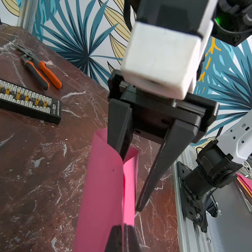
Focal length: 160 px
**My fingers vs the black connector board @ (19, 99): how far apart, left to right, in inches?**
8.1 inches left.

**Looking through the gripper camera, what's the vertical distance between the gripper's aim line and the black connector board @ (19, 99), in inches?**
0.2 inches up.

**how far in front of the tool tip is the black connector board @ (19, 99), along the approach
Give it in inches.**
10.5 inches.

